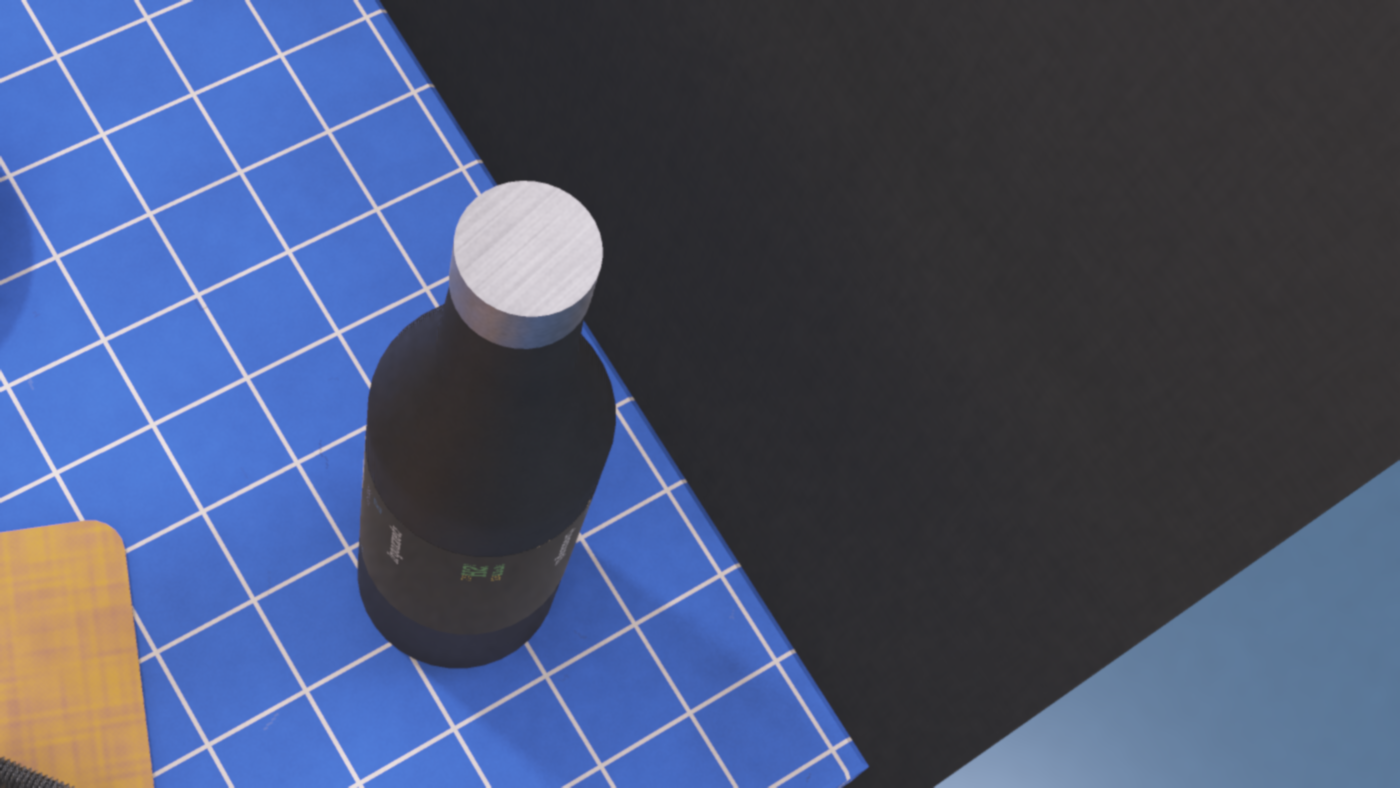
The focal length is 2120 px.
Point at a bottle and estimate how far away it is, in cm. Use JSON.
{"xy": [486, 435], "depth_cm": 47.6}
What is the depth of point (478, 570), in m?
0.533
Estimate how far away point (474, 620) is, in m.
0.578
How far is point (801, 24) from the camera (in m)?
0.755
